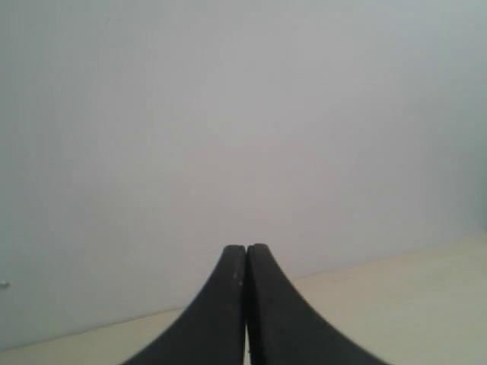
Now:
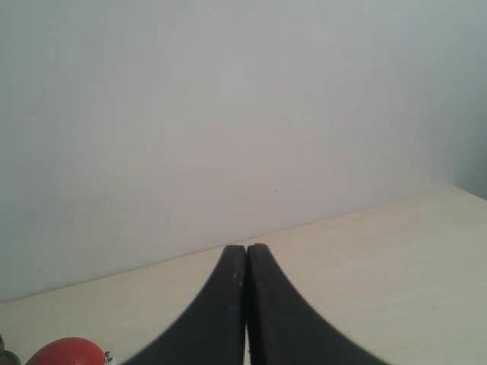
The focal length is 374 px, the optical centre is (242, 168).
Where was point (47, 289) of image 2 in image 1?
[75, 333]
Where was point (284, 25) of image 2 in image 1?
[310, 77]
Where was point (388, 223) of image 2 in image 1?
[421, 273]
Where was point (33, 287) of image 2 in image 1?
[62, 331]
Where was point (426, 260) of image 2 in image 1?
[463, 313]
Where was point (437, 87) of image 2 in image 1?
[465, 133]
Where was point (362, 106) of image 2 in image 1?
[389, 152]
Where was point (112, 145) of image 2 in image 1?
[144, 190]
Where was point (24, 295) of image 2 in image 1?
[53, 338]
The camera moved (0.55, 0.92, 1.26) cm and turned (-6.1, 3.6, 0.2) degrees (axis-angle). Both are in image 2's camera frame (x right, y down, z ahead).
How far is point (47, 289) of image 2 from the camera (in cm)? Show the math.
In image 1: (75, 333)
Lens distortion: small
Corrected for the turn = (75, 333) rotated by (6.1, -3.6, -0.2) degrees = (54, 292)
Parallax in x = 54 − 47 = 7 px, too small to triangulate
Depth ≈ 68.3 cm
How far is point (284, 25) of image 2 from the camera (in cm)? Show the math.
In image 1: (310, 77)
Lens distortion: small
Corrected for the turn = (310, 77) rotated by (6.1, -3.6, -0.2) degrees = (287, 34)
Parallax in y = 34 − 25 = 9 px, too small to triangulate
Depth ≈ 58.9 cm
